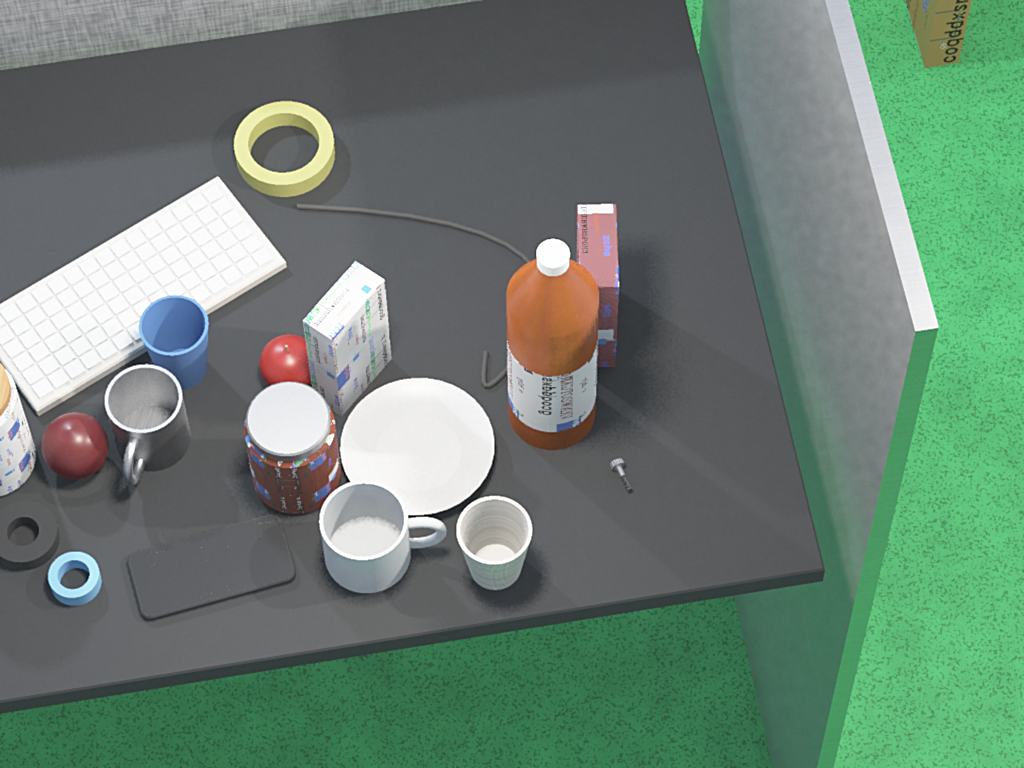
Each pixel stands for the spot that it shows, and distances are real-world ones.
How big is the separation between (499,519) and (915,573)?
110.8cm

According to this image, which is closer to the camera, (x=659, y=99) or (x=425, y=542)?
(x=425, y=542)

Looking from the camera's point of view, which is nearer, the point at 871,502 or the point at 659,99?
the point at 871,502

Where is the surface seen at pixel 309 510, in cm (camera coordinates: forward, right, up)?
(296.0, -20.1, -12.6)

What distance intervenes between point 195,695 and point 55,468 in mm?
905

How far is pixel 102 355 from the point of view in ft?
9.96

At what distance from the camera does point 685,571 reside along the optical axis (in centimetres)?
293.5

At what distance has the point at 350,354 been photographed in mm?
2944

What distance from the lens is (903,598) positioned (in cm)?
385.6

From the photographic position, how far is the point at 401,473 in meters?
2.98

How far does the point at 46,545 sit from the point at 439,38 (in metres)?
0.73

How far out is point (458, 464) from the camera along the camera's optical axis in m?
2.99

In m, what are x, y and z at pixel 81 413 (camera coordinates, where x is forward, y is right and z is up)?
(2.965, -0.429, -0.029)

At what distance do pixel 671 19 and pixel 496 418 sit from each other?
528 millimetres

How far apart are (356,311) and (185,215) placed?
1.021 ft

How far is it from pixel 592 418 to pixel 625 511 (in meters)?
0.10

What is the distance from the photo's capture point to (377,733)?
377.2cm

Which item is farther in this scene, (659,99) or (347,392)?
(659,99)

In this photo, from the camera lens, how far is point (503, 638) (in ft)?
12.58

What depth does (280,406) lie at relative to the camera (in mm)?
2883

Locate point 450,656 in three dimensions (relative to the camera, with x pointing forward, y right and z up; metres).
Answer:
(3.822, -0.079, -0.350)
